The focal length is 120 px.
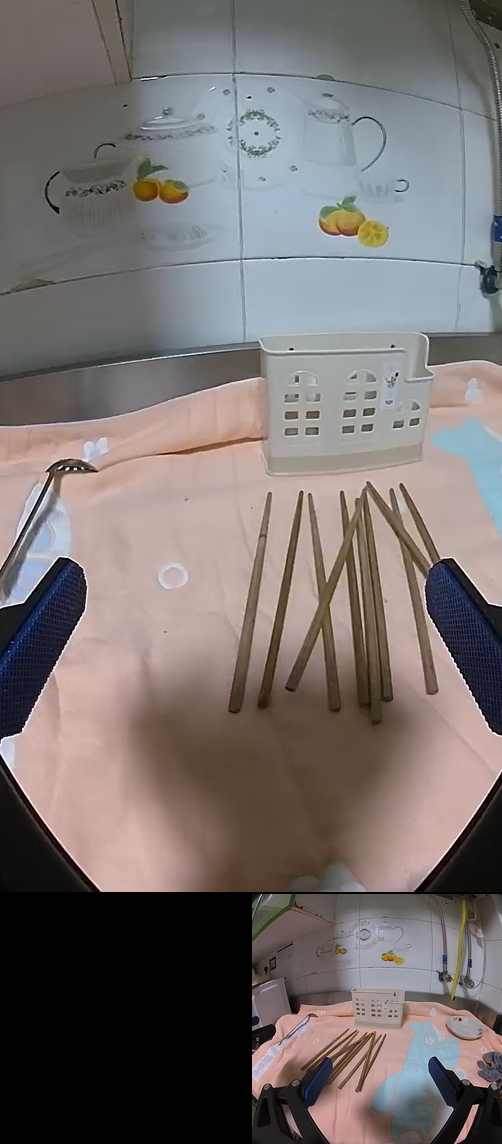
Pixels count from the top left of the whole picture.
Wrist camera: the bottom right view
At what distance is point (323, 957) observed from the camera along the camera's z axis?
0.50 meters

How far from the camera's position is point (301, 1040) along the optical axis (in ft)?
1.25

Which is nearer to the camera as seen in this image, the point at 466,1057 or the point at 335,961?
the point at 466,1057

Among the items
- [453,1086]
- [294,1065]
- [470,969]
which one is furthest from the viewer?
[470,969]

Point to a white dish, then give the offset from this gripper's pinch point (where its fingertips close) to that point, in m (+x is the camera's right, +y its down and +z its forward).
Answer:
(465, 1027), offset (0.387, -0.009, 0.289)

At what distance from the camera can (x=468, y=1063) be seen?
0.25 metres

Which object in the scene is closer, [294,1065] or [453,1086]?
[453,1086]

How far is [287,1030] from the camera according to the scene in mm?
417

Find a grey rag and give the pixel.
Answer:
(497,1067)

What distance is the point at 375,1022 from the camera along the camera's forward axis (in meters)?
0.45

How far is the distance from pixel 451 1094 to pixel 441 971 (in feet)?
1.81

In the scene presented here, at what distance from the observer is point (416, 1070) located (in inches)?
10.55

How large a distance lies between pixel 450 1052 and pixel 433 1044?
0.226ft

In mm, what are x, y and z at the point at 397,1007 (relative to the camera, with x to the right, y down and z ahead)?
(74, -40, 416)

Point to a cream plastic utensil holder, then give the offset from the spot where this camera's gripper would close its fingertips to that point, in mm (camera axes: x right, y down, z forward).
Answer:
(378, 1008), offset (0, -80, 298)

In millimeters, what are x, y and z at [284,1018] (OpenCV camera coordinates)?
(-442, -11, 442)

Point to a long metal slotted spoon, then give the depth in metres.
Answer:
(312,1015), 0.511 metres

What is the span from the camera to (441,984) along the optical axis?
49.3 centimetres

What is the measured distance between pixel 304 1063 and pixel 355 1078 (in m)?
0.16

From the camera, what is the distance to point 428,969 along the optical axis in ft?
1.55

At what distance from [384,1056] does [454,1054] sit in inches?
8.72
